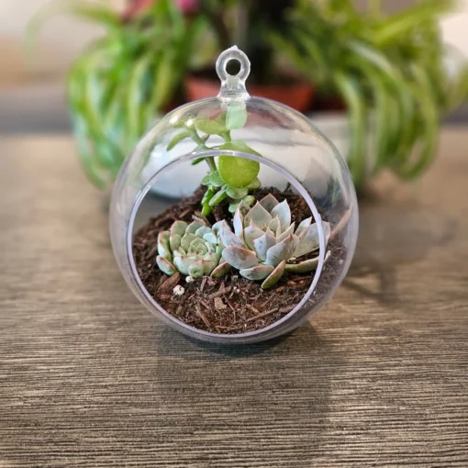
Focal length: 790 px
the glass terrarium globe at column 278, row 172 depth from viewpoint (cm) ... 32.2
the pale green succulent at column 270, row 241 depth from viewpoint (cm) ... 32.8
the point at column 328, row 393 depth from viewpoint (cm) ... 31.9
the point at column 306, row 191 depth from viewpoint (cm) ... 32.2
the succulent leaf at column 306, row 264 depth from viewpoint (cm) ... 33.4
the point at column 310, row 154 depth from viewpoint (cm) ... 34.0
